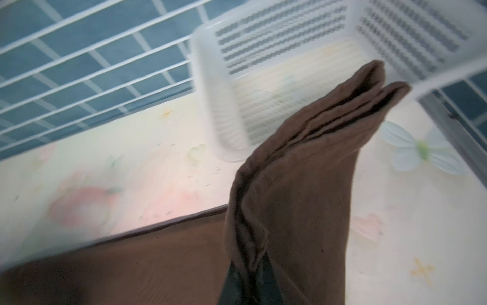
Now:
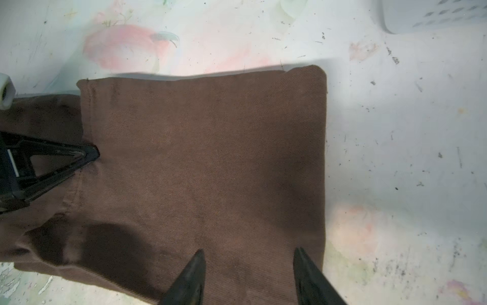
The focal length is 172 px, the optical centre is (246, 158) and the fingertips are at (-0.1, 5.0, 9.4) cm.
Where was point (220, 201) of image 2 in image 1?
out of view
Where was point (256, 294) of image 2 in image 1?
out of view
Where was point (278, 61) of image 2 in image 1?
[193, 191]
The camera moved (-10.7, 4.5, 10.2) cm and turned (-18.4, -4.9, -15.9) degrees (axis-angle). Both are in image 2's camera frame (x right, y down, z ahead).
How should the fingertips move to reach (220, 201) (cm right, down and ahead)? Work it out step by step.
Match in image 1: out of view, so can't triangulate
Depth ≈ 18.3 cm
Right of the camera ≈ -2.8 cm
Down from the camera ≈ 4.3 cm
Offset = (right, down, depth) − fingertips = (-2.8, 4.3, 18.3) − (-0.1, 5.0, 9.4) = (-2.7, -0.7, 8.9) cm
Would closing now pinch that exact spot? no
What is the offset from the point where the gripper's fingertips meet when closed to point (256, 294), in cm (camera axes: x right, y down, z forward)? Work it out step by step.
Match in image 1: out of view, so can't triangulate
Depth ≈ 16.9 cm
Right of the camera ≈ 0.9 cm
Down from the camera ≈ 12.5 cm
Offset = (right, down, depth) − fingertips = (0.9, 12.5, 16.9) − (-0.1, 5.0, 9.4) = (1.0, 7.5, 7.5) cm
Would closing now pinch that exact spot? no
